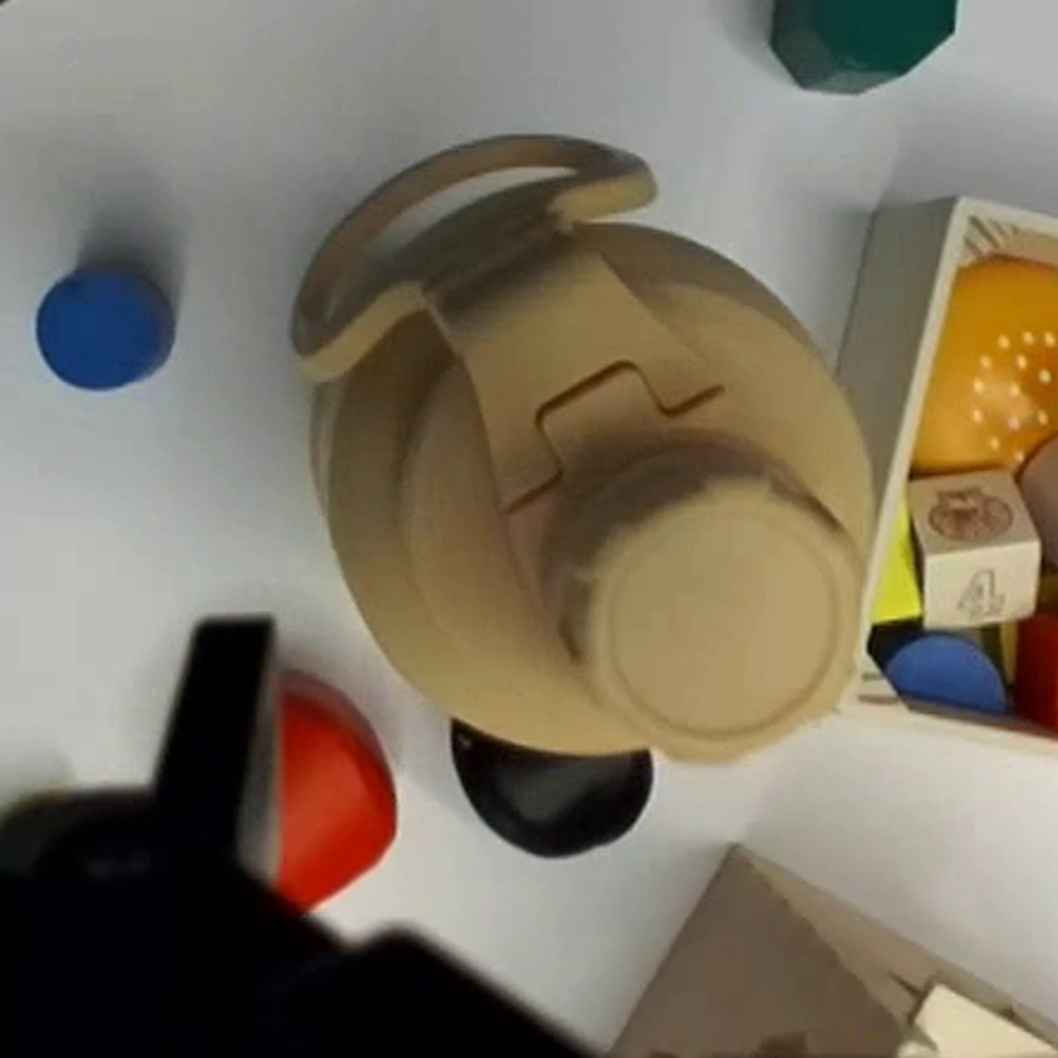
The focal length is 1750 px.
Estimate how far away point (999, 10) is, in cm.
49.0
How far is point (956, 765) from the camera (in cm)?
50.7
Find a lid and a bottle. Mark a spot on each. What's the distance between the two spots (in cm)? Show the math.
Lid: at (727, 605), depth: about 23.0 cm
Bottle: at (402, 488), depth: about 26.6 cm
Gap across the image: about 4.6 cm
Depth gap = 26.6 - 23.0 = 3.6 cm
Straight-line distance = sqrt(gap across the image^2 + depth gap^2) = sqrt(4.6^2 + 3.6^2) = 5.8 cm
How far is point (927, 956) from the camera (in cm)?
50.5
